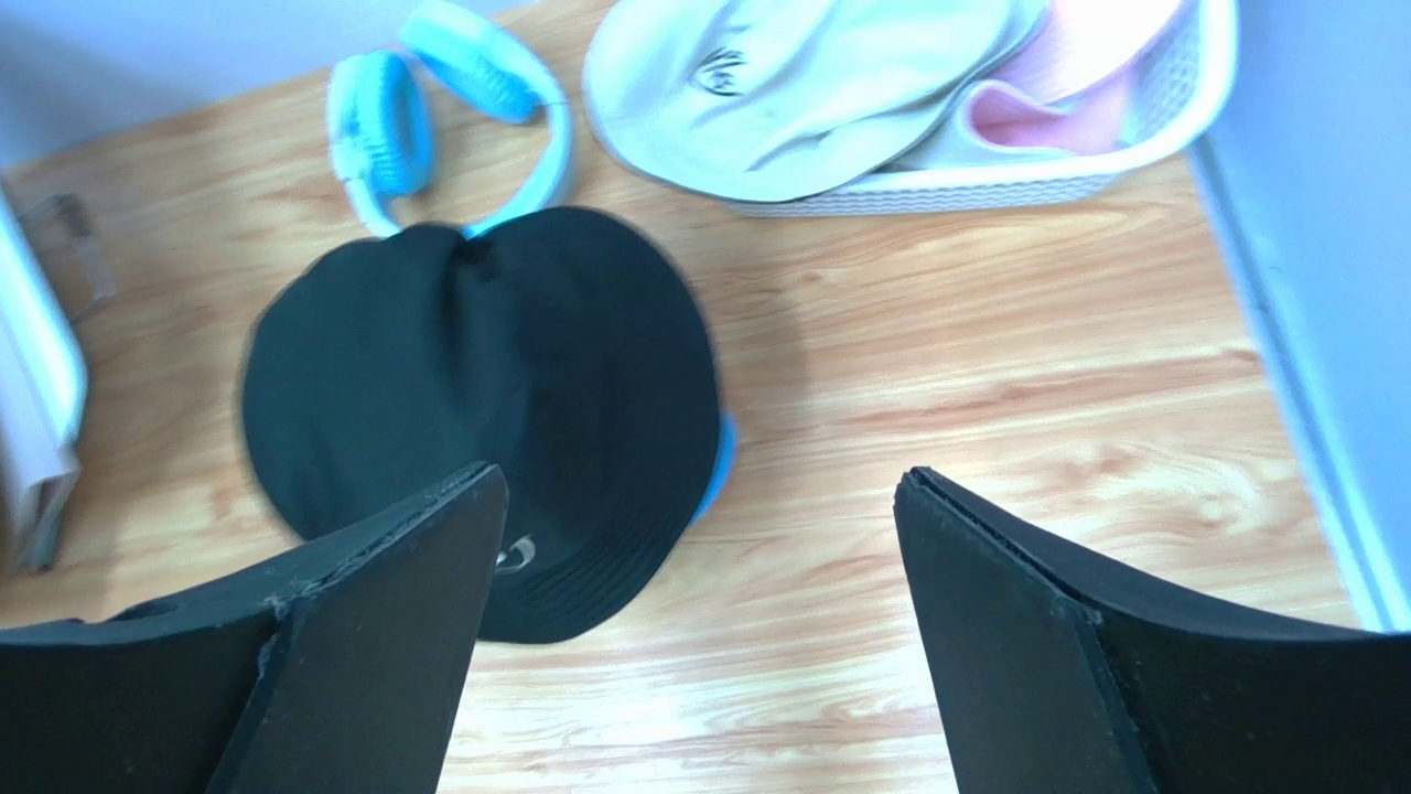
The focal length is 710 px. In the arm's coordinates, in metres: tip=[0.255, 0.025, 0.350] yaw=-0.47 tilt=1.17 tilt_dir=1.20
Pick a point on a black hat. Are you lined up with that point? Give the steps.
Black hat: pixel (502, 349)
Spot straight below the gripper: (816, 559)
Offset right in the image ~ -0.106 m
Offset up in the image ~ 0.073 m
Image right, in the arm's axes = (cos(yaw), sin(yaw)) = (cos(-0.47), sin(-0.47)) = (0.892, -0.453)
Image up, in the arm's axes = (-sin(yaw), cos(yaw)) = (0.453, 0.892)
Move = offset right * image right + offset up * image up = -0.106 * (0.892, -0.453) + 0.073 * (0.453, 0.892) = (-0.061, 0.113) m
Goal = tip + move = (0.255, 0.025) + (-0.061, 0.113) = (0.194, 0.138) m
Length of the move = sqrt((-0.061)**2 + 0.113**2) = 0.128 m
Lined up (within 0.02 m)? 0.128 >= 0.02, so no
